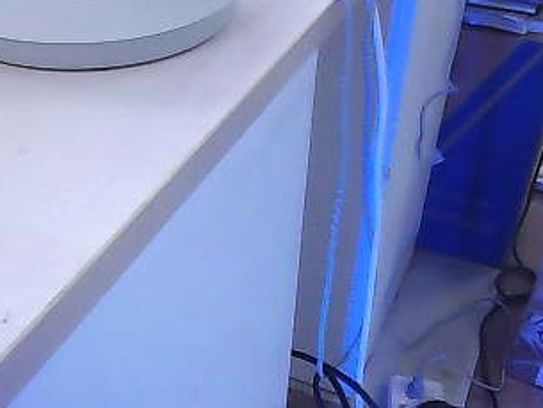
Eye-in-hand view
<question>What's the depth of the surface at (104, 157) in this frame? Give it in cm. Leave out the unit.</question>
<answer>39.3</answer>
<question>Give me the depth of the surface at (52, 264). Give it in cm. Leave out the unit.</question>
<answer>32.3</answer>
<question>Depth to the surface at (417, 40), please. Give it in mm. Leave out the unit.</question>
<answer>1007</answer>
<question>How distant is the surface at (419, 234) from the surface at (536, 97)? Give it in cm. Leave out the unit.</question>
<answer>34.5</answer>
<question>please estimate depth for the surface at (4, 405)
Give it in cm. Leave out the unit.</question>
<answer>28.5</answer>
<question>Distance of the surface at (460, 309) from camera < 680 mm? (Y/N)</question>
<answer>N</answer>
